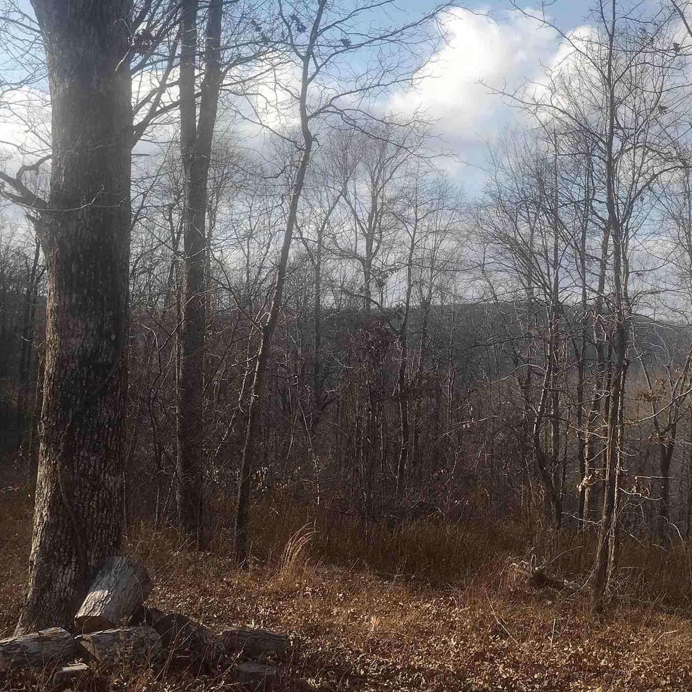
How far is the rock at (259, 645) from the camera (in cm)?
615.0
